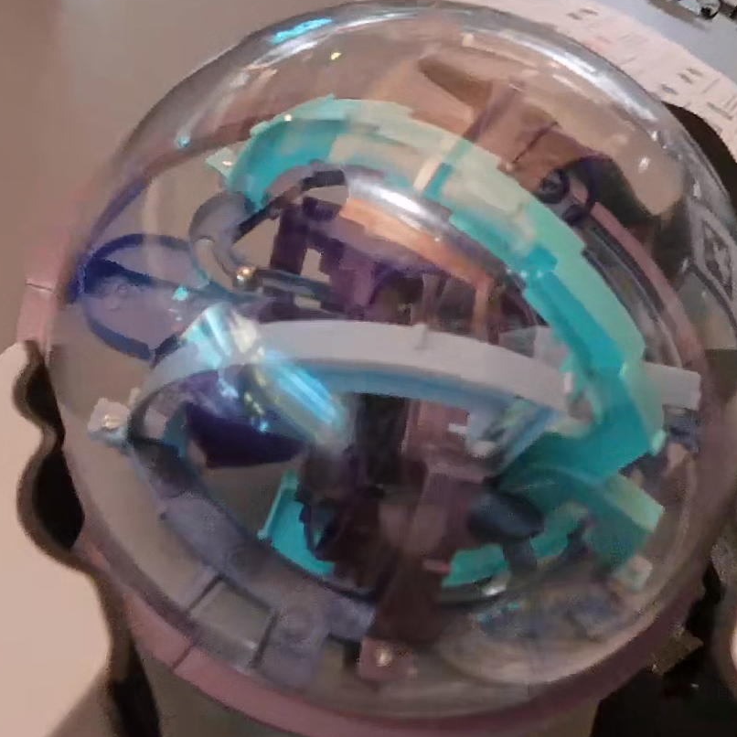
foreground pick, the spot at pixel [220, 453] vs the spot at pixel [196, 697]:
the spot at pixel [220, 453]
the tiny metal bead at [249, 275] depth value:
12.6 centimetres
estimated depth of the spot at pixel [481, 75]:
13.8 centimetres
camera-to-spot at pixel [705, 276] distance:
13.4 centimetres
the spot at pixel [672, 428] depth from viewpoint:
12.6 centimetres
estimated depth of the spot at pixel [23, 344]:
12.7 centimetres
